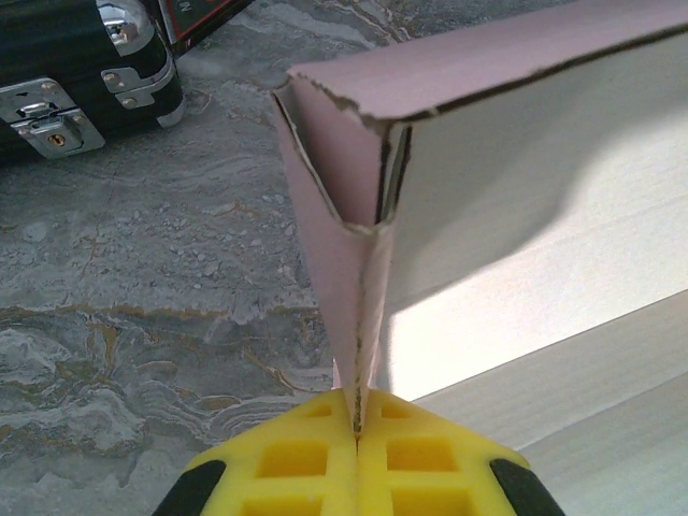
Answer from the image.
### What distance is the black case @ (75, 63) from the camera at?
6.1in

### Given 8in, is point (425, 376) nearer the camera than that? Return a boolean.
true

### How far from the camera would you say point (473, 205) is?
3.4in

